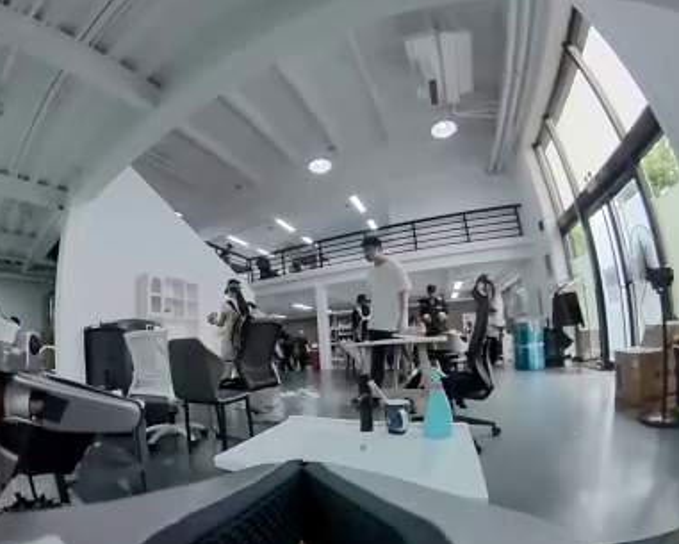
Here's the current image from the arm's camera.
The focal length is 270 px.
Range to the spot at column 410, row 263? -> The z-distance from the camera to the spot at column 410, row 263 is 6.497 meters.
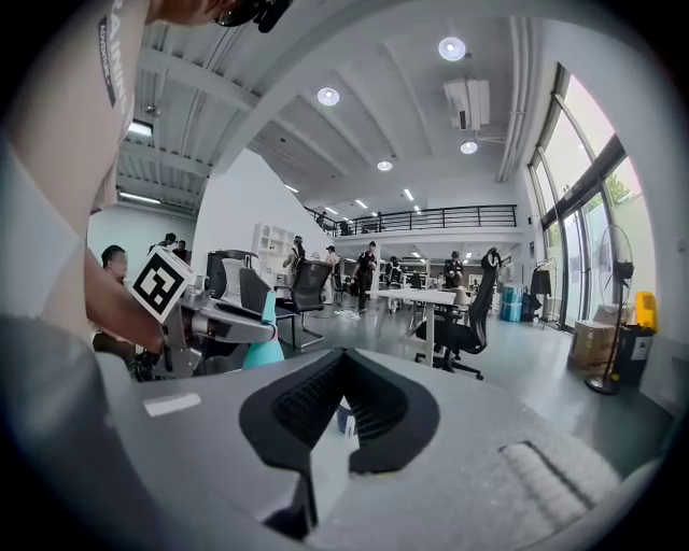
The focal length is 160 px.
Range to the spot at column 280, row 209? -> The z-distance from the camera to the spot at column 280, row 209 is 3.925 meters.
